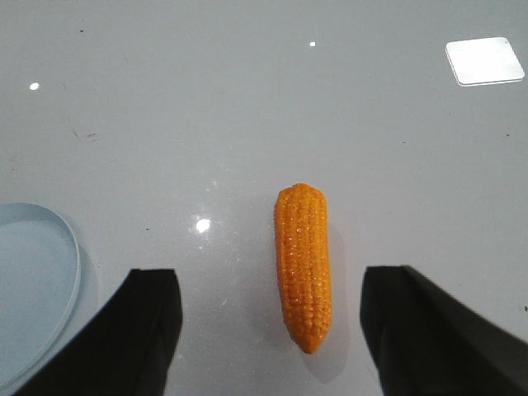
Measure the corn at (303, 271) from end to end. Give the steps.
Physical size ≈ 13.6 cm
Endpoints: (298, 184), (309, 353)
Apparent size = √((309 − 298)² + (353 − 184)²) = 169 px
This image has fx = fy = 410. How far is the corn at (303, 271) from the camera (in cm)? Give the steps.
Depth = focal length × physical size / apparent size = 410 × 13.6 / 169 = 33.0 cm
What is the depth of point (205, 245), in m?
0.381
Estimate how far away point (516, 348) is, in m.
0.074
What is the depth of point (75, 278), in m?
0.363
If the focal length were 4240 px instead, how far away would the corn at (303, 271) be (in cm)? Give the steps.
Depth = focal length × physical size / apparent size = 4240 × 13.6 / 169 = 341.2 cm
